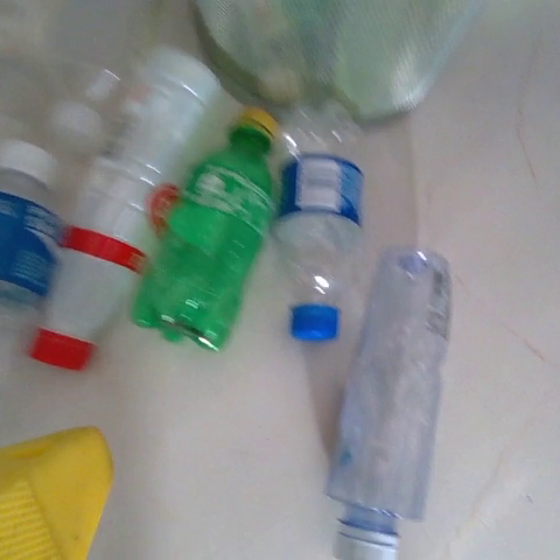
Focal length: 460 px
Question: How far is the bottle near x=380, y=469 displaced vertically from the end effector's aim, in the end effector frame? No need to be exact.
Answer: 12 cm down

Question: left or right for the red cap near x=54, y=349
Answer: left

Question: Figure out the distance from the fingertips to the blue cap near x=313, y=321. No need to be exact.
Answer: 18 cm

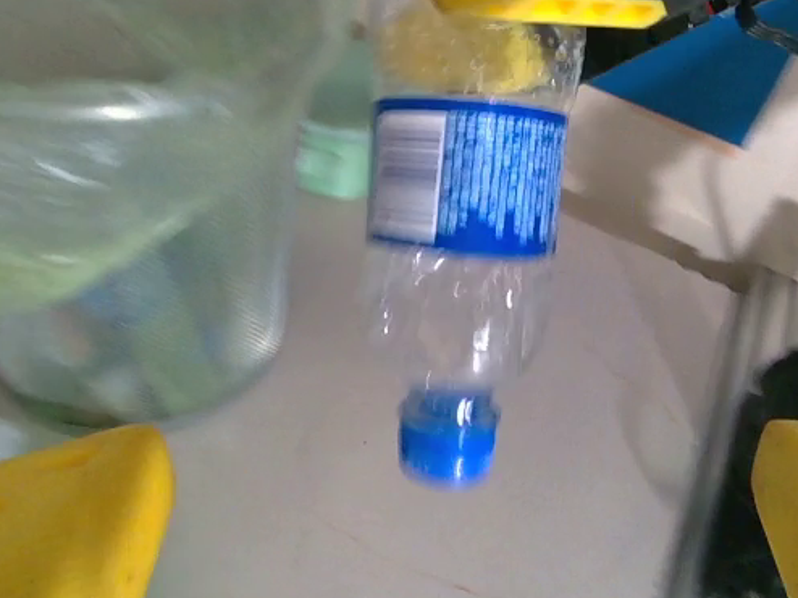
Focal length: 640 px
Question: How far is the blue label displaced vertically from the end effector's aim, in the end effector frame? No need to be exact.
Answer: 1 cm up

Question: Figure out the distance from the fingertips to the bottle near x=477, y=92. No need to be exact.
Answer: 10 cm

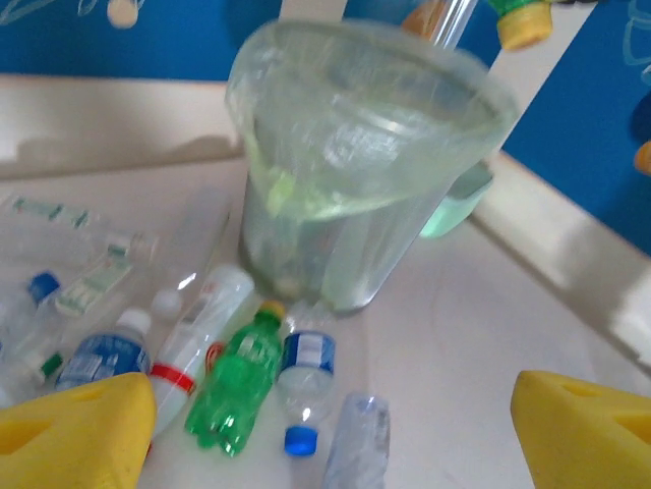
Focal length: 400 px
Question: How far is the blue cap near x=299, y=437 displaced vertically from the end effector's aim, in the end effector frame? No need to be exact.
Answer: 24 cm down

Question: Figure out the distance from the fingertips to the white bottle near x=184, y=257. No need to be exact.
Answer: 41 cm

